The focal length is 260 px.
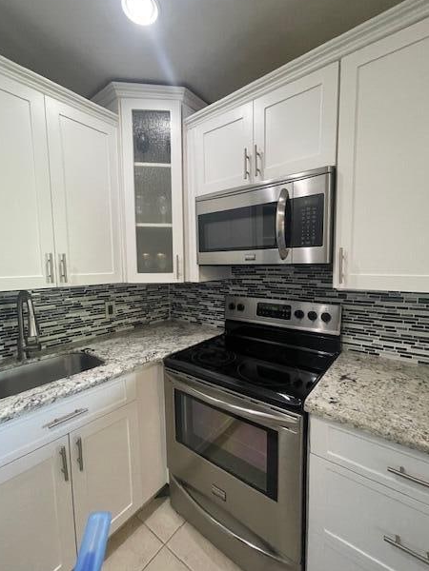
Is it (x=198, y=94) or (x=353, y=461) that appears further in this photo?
(x=198, y=94)

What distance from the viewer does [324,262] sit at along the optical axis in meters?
1.13

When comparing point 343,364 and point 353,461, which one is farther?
point 343,364

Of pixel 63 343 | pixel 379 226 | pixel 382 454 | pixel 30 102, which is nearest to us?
pixel 382 454

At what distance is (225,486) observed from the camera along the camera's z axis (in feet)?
3.89

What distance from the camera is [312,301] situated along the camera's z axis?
152 centimetres

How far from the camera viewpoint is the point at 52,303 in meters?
1.60

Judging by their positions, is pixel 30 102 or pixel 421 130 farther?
pixel 30 102

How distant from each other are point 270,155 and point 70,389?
1393 mm

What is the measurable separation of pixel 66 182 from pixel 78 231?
0.25 metres

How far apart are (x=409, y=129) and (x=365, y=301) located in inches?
30.6

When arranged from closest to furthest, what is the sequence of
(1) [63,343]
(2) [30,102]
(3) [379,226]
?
(3) [379,226] → (2) [30,102] → (1) [63,343]

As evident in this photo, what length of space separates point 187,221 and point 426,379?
1.45 metres

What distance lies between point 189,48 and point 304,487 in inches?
79.9

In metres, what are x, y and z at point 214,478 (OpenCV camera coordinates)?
(0.00, 0.93, 1.23)

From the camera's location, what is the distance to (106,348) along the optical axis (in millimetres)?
1568

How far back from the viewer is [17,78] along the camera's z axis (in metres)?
1.18

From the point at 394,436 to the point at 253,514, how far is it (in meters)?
0.73

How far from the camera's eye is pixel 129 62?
140cm

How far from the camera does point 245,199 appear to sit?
136cm

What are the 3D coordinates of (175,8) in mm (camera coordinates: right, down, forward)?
(-160, -1157, 1106)

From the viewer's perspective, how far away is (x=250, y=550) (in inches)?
44.4

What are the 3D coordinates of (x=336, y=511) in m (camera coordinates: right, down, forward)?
(0.43, 0.81, 0.91)
